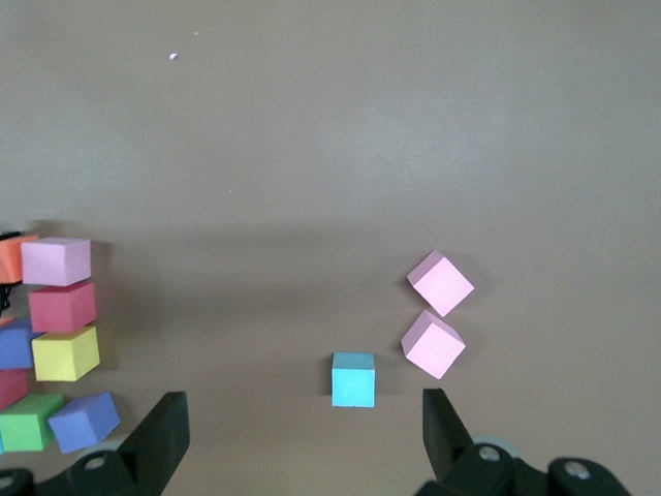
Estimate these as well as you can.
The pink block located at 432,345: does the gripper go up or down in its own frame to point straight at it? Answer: Down
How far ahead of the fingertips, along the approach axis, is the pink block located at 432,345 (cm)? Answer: 38.0 centimeters
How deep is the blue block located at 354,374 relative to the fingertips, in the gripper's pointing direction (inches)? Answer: 15.4 inches
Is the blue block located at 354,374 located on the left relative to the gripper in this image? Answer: No
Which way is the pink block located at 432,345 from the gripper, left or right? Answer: Right
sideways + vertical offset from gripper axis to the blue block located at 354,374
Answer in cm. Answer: Right 4.6 centimeters and down 16.6 centimeters
